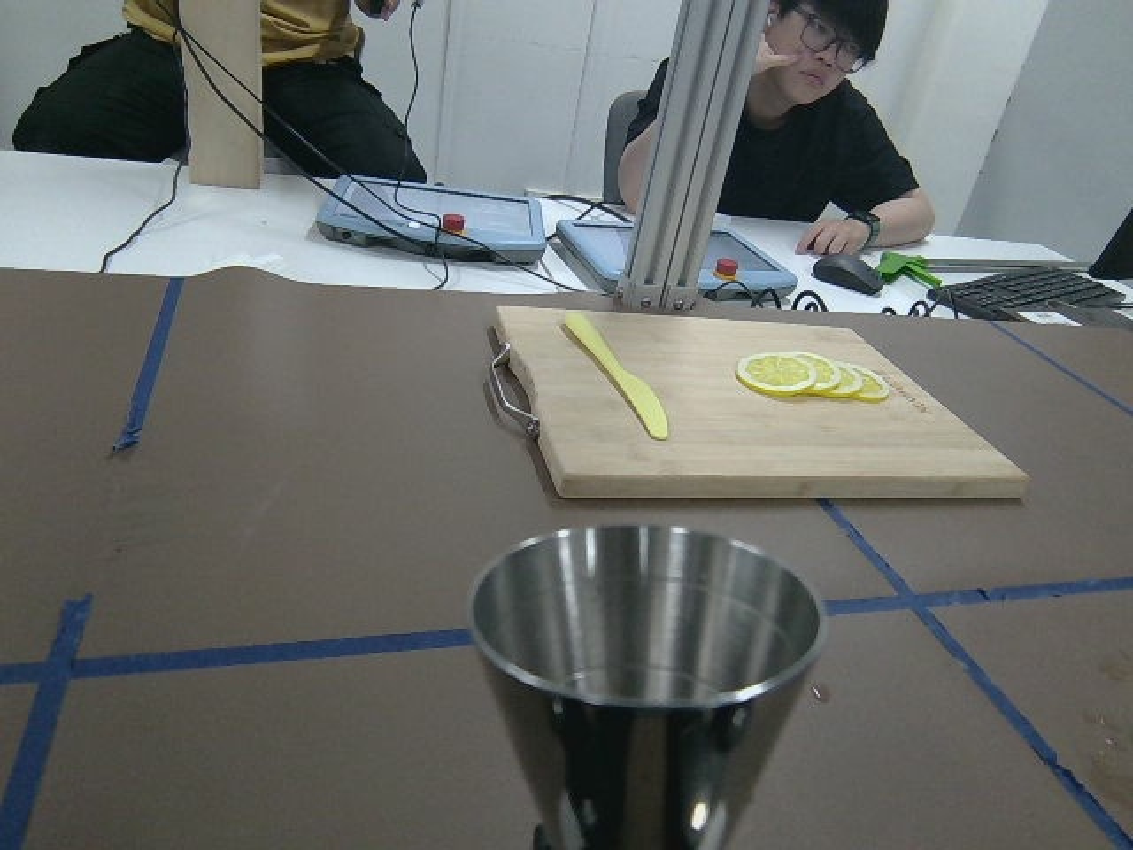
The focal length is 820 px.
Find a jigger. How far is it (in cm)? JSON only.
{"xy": [647, 650], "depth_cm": 14.3}
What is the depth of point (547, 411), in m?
0.516
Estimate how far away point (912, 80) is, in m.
2.456
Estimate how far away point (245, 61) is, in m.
1.101
